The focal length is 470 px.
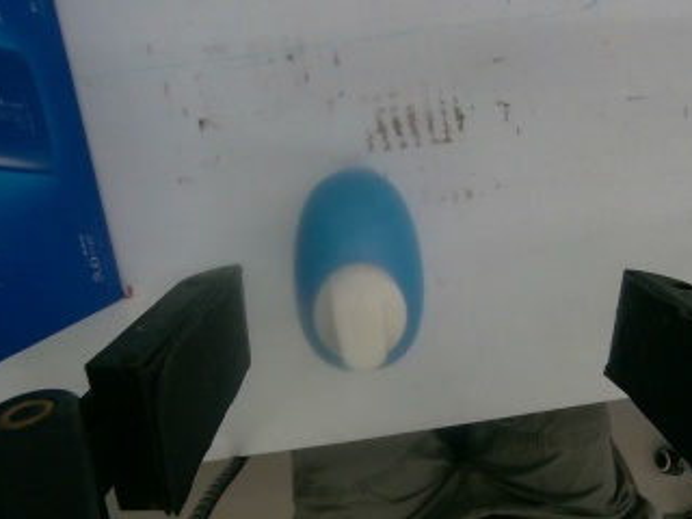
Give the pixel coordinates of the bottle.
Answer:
[357,249]

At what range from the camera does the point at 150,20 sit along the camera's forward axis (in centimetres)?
32.3

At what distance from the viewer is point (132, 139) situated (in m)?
0.337

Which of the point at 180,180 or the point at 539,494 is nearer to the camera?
the point at 180,180

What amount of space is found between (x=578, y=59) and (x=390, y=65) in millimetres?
134

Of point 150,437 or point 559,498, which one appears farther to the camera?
point 559,498

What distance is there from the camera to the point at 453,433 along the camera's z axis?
575 mm

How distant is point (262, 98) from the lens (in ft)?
1.083

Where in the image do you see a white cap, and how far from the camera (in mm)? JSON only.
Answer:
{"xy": [360, 318], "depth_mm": 156}

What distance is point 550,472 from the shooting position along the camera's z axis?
487 millimetres

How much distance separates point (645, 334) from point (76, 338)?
38.5cm

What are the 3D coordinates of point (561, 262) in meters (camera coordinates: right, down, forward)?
(0.165, 0.002, 0.348)

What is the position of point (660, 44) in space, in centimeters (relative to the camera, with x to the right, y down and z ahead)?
(22.4, -15.4, 31.7)

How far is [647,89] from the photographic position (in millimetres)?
323

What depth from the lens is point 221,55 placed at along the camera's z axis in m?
0.326

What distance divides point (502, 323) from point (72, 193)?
31.4 cm

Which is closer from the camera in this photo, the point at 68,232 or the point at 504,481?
the point at 68,232

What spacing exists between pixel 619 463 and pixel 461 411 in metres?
0.302

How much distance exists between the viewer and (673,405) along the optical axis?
0.252 ft
